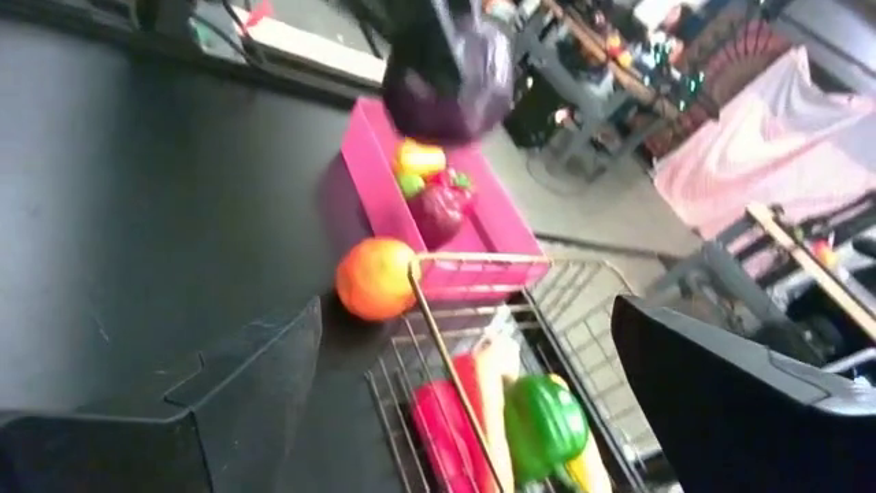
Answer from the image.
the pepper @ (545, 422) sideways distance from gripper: right by 7.5 cm
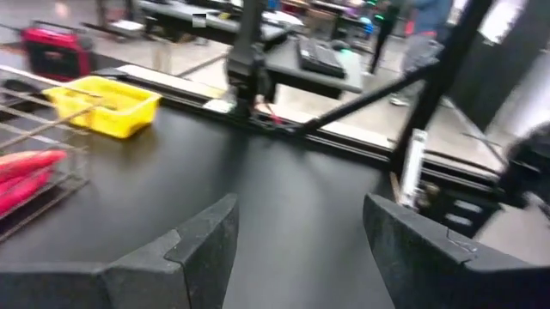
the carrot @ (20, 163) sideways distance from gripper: left by 32.2 cm
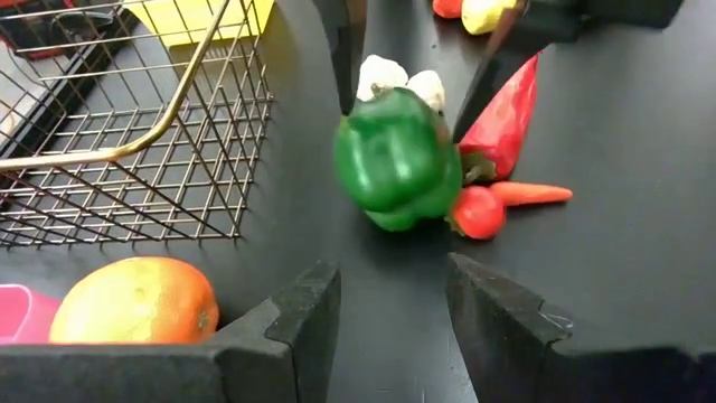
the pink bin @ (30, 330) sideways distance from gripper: left by 16.9 cm
